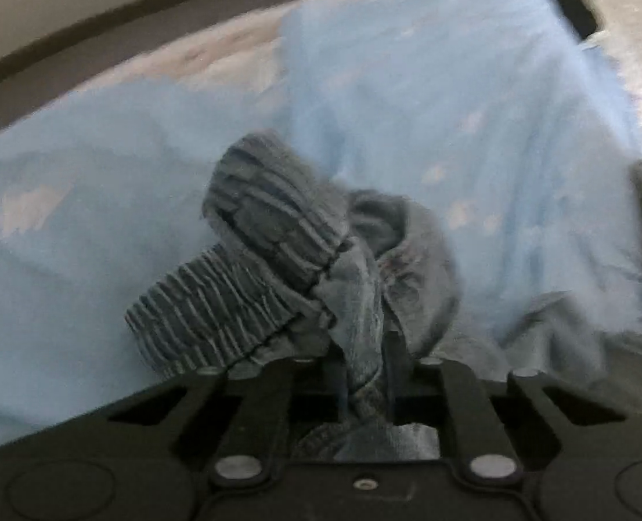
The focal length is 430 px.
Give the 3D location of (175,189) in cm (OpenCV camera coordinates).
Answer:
(-8.9, -4.2, 25.3)

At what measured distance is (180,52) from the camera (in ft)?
0.944

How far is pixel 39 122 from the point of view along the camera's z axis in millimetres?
221

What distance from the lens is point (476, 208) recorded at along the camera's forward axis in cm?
46.8

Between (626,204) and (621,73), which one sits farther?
(621,73)

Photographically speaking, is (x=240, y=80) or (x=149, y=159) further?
(x=240, y=80)

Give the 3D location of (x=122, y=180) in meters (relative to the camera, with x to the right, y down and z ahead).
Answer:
(-0.119, -0.046, 0.238)

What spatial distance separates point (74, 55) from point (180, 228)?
83.5 centimetres

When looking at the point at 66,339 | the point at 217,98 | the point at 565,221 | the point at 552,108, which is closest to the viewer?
the point at 66,339

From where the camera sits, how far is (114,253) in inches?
8.82

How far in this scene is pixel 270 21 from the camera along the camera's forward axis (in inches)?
13.30

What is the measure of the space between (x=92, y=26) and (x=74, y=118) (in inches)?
30.43

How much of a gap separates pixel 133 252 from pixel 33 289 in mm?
62

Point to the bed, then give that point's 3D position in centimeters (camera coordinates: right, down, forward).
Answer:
[66,282], at (-13.5, 1.3, 20.3)

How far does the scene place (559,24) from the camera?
1.027 metres

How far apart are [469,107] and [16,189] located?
0.515 metres

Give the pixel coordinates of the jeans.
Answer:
[292,282]

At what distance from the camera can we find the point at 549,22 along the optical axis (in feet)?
3.099

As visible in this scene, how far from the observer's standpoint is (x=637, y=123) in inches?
51.54
